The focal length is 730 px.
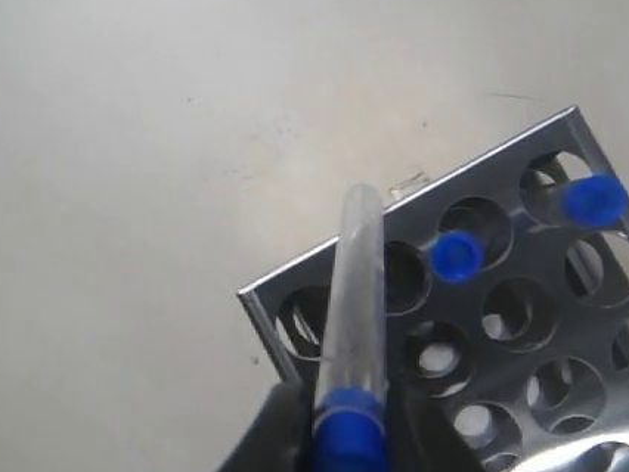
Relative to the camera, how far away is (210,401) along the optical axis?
0.960ft

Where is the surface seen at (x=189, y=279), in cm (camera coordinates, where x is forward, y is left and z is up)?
(29.7, 5.0, -1.8)

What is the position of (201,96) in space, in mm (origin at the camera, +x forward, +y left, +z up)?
(302, 46, 57)

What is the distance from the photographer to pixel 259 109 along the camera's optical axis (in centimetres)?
29.9

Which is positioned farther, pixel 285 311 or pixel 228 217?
pixel 228 217

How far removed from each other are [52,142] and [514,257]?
201 mm

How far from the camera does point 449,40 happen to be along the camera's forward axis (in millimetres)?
292

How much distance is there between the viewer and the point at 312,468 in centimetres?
10.5

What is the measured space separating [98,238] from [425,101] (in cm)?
14.4

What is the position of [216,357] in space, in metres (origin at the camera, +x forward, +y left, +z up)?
(0.294, 0.039, -0.049)

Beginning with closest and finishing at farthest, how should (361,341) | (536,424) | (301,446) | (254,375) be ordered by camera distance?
1. (301,446)
2. (361,341)
3. (536,424)
4. (254,375)

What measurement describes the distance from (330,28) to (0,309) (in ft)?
0.578

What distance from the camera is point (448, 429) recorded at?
99mm

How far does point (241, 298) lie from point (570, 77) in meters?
0.165

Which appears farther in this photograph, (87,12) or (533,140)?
(87,12)

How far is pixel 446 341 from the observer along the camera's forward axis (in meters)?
0.205

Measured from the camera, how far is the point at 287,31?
300mm

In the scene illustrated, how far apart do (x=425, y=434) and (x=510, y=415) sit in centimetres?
11.2

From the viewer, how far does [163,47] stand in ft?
1.004

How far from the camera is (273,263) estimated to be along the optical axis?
294 mm

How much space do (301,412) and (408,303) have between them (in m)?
0.107

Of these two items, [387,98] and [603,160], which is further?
[387,98]

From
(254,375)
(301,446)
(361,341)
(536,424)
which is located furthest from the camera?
(254,375)
